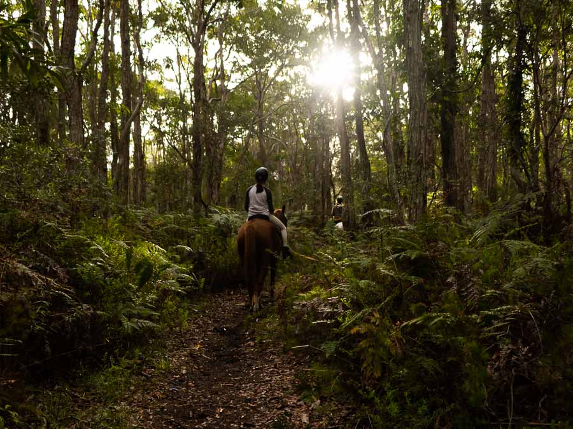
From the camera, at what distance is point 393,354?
384cm

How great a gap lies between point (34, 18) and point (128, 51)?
12274mm

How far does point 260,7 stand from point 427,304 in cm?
2363

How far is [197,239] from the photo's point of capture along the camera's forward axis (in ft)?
32.2

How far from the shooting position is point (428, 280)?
186 inches

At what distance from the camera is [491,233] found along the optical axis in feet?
17.4

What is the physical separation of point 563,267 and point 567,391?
1196 mm

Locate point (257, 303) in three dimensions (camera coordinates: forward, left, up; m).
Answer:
(7.40, 0.53, -1.59)

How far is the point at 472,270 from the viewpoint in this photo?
164 inches

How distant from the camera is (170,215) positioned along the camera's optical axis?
11.1 metres

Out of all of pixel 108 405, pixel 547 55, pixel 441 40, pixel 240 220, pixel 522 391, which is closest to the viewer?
pixel 522 391

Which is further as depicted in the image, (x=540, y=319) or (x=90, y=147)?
(x=90, y=147)

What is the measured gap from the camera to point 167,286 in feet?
19.3

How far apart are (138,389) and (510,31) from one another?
27.5 feet

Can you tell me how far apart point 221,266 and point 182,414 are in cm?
556

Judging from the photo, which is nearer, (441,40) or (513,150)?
(513,150)

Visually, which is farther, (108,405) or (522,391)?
(108,405)

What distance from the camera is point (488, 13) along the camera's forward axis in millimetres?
8756

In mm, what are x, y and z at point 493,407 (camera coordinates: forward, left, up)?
(3088, -1480, -1384)

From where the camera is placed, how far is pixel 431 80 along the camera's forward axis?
9369mm

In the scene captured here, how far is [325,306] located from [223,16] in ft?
59.9

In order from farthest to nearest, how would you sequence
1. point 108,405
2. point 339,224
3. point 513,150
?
point 339,224
point 513,150
point 108,405

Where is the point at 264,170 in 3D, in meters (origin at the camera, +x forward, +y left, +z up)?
(7.83, 0.42, 0.83)
